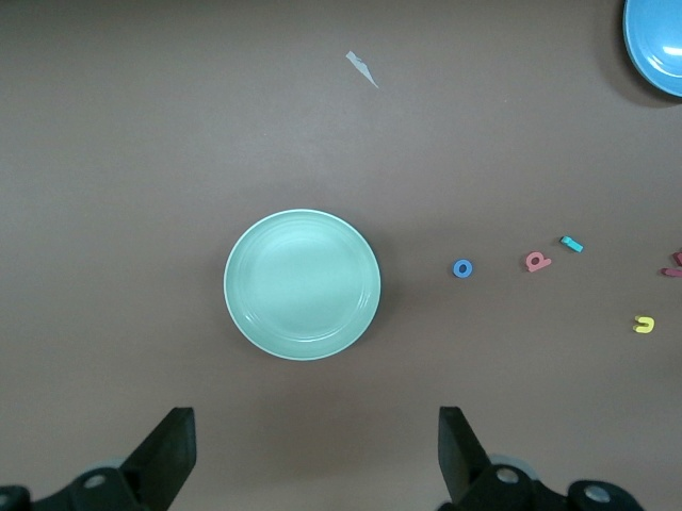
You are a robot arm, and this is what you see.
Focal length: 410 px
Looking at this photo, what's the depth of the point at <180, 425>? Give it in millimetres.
About 136mm.
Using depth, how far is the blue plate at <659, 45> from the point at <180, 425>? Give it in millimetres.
About 655mm.
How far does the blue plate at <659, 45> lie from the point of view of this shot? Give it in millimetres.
About 503mm.
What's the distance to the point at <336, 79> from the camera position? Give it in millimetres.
About 503mm.
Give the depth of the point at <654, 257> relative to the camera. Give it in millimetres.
About 564mm.
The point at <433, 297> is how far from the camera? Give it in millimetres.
About 560mm.
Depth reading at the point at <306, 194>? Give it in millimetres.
About 527mm.
